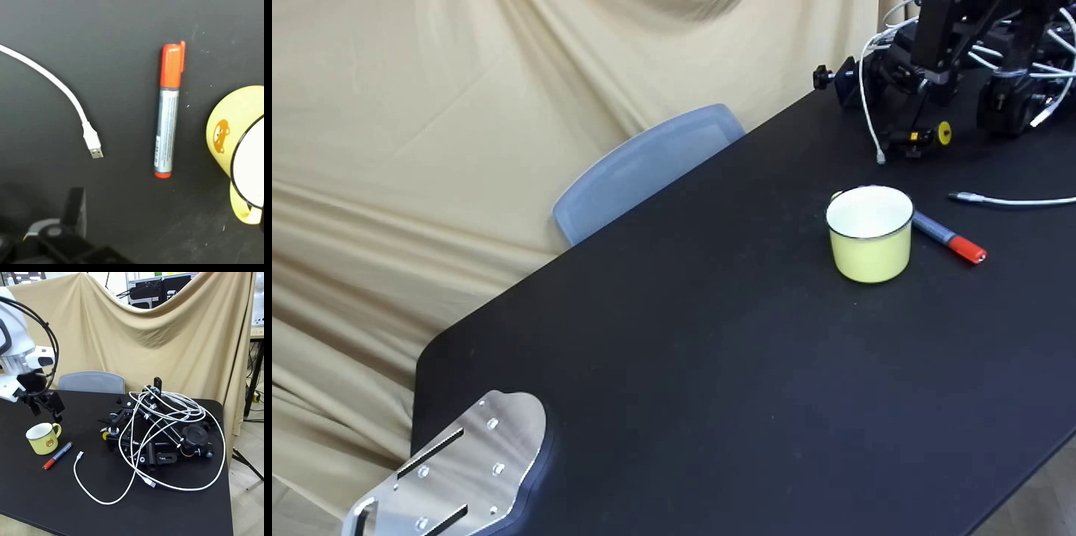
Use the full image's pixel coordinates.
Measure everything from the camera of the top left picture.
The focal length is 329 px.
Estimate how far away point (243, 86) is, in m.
0.323
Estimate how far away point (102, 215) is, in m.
0.376
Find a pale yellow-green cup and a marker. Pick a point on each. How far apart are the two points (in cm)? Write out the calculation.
Pale yellow-green cup: pixel (243, 121), depth ≈ 26.3 cm
Marker: pixel (168, 121), depth ≈ 31.9 cm
Gap across the image ≈ 5.1 cm
Depth gap = 31.9 - 26.3 = 5.6 cm
Total distance = sqrt(gap across the image^2 + depth gap^2) = sqrt(5.1^2 + 5.6^2) = 7.6 cm
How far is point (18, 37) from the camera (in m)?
0.290
